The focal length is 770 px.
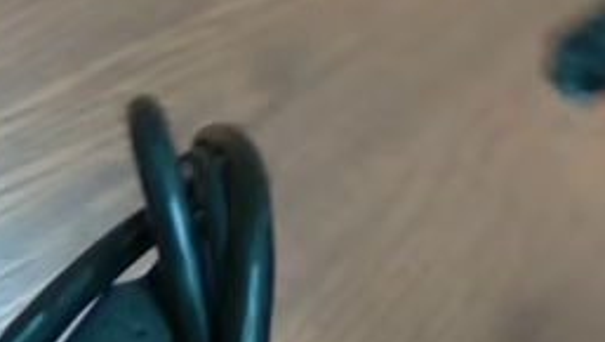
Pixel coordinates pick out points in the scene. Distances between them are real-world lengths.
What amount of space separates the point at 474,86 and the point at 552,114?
2.48 inches

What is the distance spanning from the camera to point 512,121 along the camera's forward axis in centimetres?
53.2

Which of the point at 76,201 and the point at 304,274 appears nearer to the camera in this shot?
the point at 76,201

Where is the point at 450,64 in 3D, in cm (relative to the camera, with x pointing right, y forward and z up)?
(9.9, 53.3, 7.1)

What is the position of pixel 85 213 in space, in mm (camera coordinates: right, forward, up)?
(-110, 379, -21)

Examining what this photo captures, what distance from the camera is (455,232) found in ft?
1.541

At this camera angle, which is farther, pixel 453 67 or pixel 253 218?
pixel 453 67

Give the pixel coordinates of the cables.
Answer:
(213,260)

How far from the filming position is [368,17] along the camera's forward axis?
0.522 meters

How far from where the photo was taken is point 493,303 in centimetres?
45.7

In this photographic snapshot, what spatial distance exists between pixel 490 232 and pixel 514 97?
11.2 cm

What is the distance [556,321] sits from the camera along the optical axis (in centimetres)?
47.0

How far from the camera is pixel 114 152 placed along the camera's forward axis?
0.401m

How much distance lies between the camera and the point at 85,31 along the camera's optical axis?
1.405 ft

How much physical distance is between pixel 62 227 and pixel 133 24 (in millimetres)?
135

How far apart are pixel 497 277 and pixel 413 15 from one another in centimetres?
18.9

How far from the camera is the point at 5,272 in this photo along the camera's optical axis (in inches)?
13.75

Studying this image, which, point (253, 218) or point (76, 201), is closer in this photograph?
point (253, 218)
